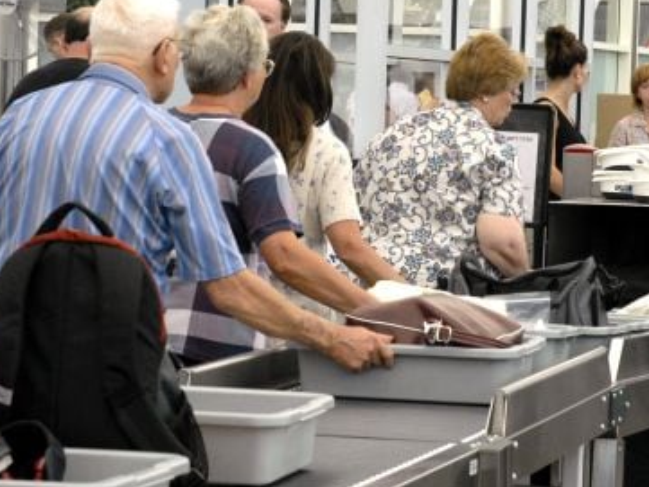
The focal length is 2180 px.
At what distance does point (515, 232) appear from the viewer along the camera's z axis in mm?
5852

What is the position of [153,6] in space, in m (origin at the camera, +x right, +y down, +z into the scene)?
(-0.31, -0.43, 3.97)

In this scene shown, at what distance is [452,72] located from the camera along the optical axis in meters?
6.10

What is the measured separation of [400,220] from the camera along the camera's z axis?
5910 millimetres

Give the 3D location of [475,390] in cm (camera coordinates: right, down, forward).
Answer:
(29, 29, 422)

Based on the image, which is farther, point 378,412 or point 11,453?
point 378,412

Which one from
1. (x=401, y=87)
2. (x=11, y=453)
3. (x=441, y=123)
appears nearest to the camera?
(x=11, y=453)

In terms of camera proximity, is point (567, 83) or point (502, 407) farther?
point (567, 83)

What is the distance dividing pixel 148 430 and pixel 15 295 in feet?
0.82

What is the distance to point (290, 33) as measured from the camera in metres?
5.22

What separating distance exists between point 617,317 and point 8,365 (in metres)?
2.78

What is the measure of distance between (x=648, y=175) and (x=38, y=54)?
144 inches

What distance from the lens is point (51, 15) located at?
874 centimetres

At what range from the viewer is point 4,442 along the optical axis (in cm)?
275

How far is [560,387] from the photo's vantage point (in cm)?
432

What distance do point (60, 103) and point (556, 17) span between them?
7076 millimetres

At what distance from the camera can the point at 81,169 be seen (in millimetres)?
3808

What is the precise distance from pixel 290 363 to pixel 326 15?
4.32 m

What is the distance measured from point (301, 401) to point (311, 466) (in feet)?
0.45

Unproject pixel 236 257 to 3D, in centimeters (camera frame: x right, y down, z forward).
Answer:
(-15, 2, 384)

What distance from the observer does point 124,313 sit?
2902 millimetres

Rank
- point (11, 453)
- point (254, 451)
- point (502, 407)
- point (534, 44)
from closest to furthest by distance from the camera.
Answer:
point (11, 453) < point (254, 451) < point (502, 407) < point (534, 44)

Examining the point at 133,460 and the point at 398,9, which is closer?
the point at 133,460
